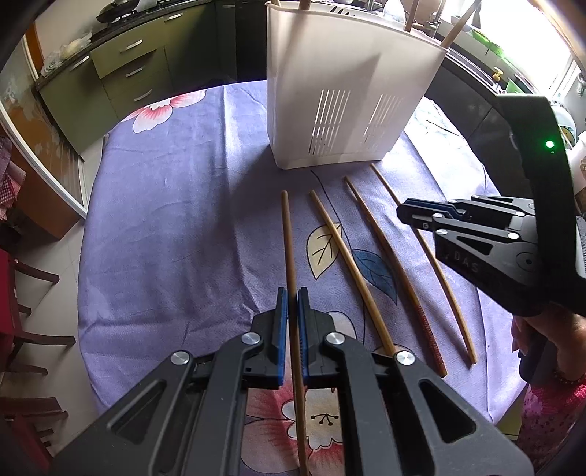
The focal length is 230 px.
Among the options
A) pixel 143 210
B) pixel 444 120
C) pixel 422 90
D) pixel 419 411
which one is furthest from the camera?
pixel 444 120

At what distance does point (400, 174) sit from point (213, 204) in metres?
0.21

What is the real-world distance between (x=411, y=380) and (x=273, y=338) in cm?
5.3

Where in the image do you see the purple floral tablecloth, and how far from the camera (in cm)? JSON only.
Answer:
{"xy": [165, 220], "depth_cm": 19.1}

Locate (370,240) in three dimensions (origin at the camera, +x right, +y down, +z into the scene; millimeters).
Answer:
(74, 1, 200)

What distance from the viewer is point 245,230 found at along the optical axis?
0.634 feet

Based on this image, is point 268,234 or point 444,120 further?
point 444,120

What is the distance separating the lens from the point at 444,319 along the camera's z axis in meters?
0.17

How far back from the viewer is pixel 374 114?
0.17 metres

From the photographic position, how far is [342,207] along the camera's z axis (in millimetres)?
212

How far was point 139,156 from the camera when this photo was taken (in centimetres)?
22.1

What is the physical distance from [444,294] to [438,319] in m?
0.03

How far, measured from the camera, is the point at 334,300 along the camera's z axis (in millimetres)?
177

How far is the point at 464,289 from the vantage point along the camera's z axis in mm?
188

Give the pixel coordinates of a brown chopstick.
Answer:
[288, 238]

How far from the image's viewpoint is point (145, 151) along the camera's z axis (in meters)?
0.23

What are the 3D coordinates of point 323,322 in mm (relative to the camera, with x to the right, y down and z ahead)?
(14, 36, 93)

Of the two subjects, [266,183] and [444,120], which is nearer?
[266,183]

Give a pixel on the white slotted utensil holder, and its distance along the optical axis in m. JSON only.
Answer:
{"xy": [348, 92], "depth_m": 0.142}

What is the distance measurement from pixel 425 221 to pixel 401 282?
0.209 feet
